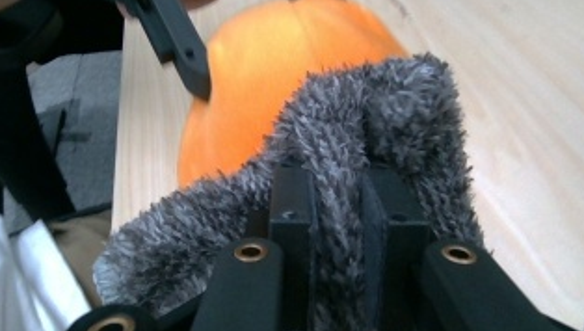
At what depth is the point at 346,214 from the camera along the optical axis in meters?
0.090

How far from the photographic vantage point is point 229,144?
13.3 cm

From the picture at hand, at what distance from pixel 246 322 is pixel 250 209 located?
42mm

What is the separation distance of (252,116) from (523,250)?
170mm

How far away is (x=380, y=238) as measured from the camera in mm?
77

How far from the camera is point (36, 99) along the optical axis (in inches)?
59.50

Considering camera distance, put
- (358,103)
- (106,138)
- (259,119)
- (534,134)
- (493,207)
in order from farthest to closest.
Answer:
(106,138) → (534,134) → (493,207) → (259,119) → (358,103)

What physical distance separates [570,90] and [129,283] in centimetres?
31.1

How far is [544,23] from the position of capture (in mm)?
332

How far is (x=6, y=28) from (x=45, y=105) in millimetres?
1338

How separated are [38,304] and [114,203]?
0.102 meters

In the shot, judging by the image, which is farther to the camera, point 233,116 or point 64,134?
point 64,134

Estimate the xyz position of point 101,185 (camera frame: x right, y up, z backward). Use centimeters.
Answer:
(-56.7, -5.8, -119.3)

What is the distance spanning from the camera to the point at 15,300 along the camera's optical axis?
0.928ft

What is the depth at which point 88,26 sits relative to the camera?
49.77 inches

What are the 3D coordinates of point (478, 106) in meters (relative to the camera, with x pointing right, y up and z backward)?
(0.131, 0.041, -0.283)

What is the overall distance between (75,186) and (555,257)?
4.157 feet

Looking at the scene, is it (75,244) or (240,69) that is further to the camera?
(75,244)

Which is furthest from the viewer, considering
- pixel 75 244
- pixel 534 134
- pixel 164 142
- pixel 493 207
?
pixel 75 244

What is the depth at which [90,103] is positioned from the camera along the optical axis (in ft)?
4.753

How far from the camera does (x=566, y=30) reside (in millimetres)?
323

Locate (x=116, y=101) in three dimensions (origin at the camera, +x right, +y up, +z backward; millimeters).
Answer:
(-632, 231, -1440)

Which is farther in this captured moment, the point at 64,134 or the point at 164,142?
the point at 64,134
